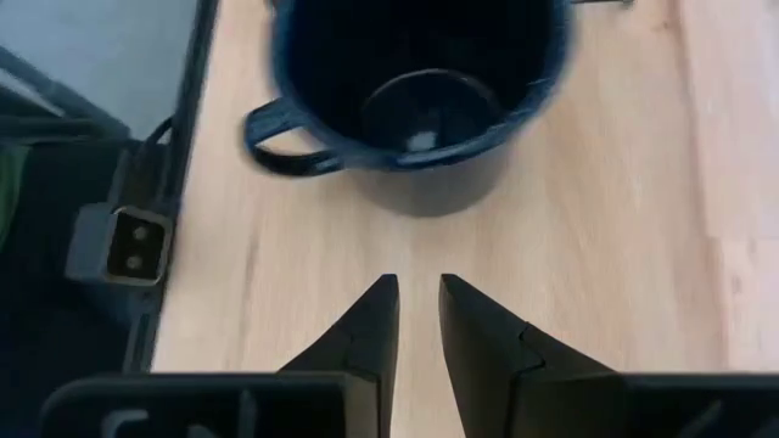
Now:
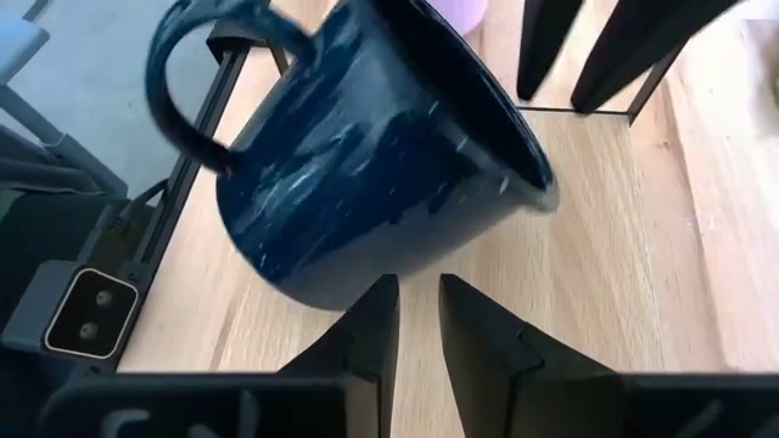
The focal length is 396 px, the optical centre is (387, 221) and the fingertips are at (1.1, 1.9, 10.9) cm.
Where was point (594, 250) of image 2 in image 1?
[591, 160]
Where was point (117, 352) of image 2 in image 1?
[161, 281]
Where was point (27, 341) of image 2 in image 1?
[88, 274]
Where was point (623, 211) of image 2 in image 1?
[618, 109]
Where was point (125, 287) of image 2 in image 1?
[155, 224]
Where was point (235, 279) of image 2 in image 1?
[254, 201]
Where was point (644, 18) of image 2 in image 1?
out of view
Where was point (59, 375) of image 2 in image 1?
[114, 302]
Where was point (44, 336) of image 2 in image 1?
[101, 269]
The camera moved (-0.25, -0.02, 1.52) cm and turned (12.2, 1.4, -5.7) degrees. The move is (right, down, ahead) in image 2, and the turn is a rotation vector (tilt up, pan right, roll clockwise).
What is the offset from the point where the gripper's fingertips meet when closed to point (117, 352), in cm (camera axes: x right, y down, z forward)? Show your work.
In image 1: (161, 281)
Lens distortion: small
Without the rotation = (161, 281) rotated by (-12.2, -1.4, 5.7) degrees = (126, 347)
Disparity in x = 126 - 117 = 9 px, too small to triangulate
Depth: about 22.9 cm
Right of the camera: about -15.8 cm
Down from the camera: about 7.6 cm
From the fingertips = (right, down, depth) - fingertips = (-15.8, 7.6, 22.9) - (1.1, 1.9, 10.9) = (-16.9, 5.7, 12.0) cm
If I closed now, would that point be between the fingertips? no
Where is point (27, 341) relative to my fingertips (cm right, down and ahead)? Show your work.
In image 1: (88, 274)
Lens distortion: small
Without the rotation = (88, 274) rotated by (-12.2, -1.4, 5.7) degrees = (50, 332)
Disparity in x = 50 - 27 = 23 px
Pixels from centre = 50 - 387 = -337 px
Depth = (focal length * move right - pixels from centre * move ahead) / disparity = (396 * (-0.25) - (-337) * 1.52) / 23 = (-99 - (-512.24)) / 23 = 413.24 / 23 = 18.0 cm
Right of the camera = (x - centre x) * depth / focal length = (27 - 387) * 18.0 / 396 = -16.4 cm
Down from the camera = (y - centre y) * depth / focal length = (341 - 221) * 18.0 / 396 = 5.5 cm
From the fingertips = (right, down, depth) - fingertips = (-16.4, 5.5, 18.0) - (1.1, 1.9, 10.9) = (-17.5, 3.6, 7.1) cm
If I closed now, would that point be between the fingertips? no
